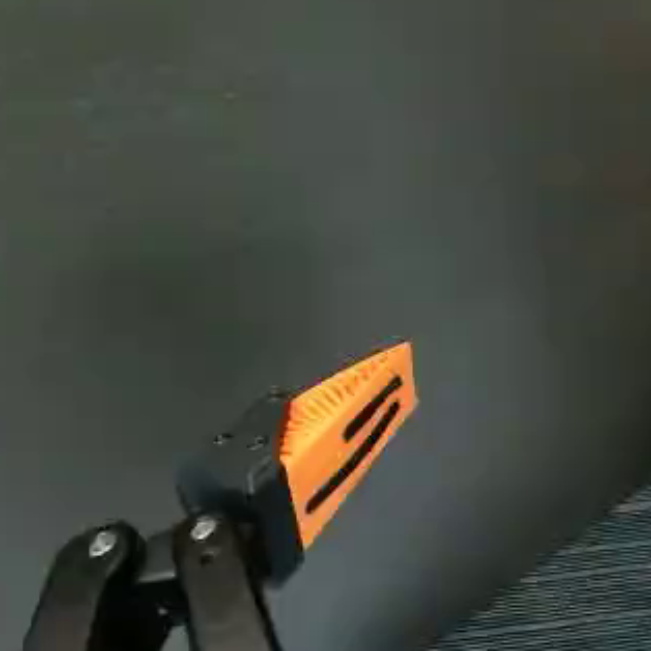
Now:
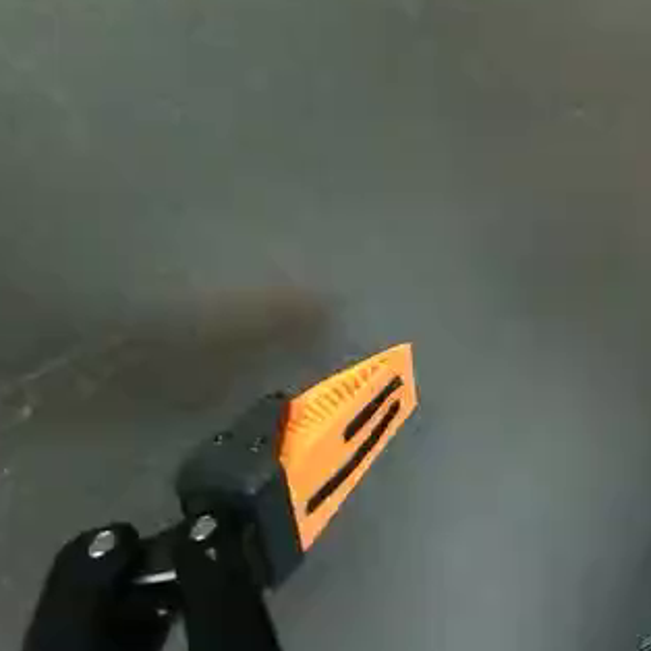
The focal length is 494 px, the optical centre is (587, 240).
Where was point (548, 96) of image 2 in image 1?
[580, 48]
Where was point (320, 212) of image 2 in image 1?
[416, 50]
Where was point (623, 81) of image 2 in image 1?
[641, 64]
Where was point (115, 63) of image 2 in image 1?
out of view
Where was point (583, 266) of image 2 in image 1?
[571, 186]
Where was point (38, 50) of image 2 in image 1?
out of view
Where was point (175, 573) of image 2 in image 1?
on the gripper
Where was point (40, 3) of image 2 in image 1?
out of view
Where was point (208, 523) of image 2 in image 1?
on the gripper
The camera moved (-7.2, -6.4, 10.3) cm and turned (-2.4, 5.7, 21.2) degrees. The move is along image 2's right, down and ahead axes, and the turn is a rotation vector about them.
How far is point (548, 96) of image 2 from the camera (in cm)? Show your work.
In image 1: (580, 48)
Lens distortion: small
Without the rotation = (580, 48) rotated by (2.4, -5.7, -21.2) degrees = (456, 47)
Shift in x = 456 - 548 = -92 px
Pixels from centre = 456 - 587 = -131 px
Depth = (focal length × move right - pixels from centre × move ahead) / shift = (494 × (-7.2) - (-131) × 10.3) / (-92) = (-3556.8 - (-1349.3)) / (-92) = -2207.5 / (-92) = 24.0 cm
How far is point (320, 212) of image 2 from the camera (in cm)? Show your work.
In image 1: (416, 50)
Lens distortion: small
Without the rotation = (416, 50) rotated by (2.4, -5.7, -21.2) degrees = (291, 106)
Shift in y = 106 - 212 = -106 px
Pixels from centre = 106 - 240 = -134 px
Depth = (focal length × move down - pixels from centre × move ahead) / shift = (494 × (-6.4) - (-134) × 10.3) / (-106) = (-3161.6 - (-1380.2)) / (-106) = -1781.4 / (-106) = 16.8 cm
